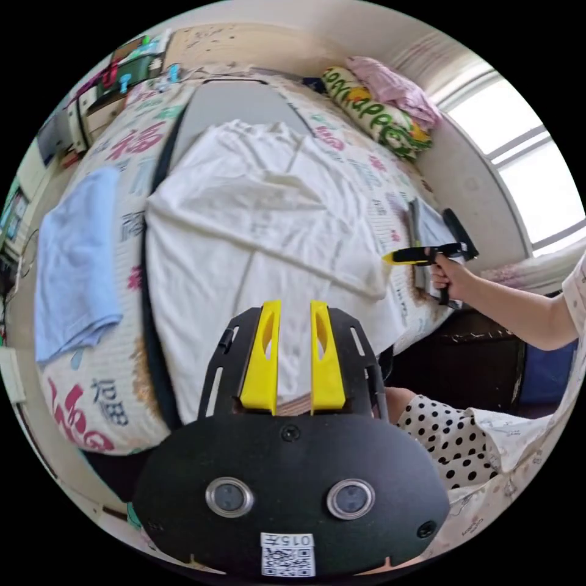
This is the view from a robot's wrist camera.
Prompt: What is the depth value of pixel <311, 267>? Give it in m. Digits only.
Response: 0.371

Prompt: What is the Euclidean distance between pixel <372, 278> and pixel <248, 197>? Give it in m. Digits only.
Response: 0.373

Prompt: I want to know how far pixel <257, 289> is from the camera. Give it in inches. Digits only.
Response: 12.6

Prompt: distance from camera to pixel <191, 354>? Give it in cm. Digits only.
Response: 25.4

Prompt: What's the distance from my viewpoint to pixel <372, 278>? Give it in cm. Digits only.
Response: 44.7

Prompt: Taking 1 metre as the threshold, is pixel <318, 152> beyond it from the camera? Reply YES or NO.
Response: NO

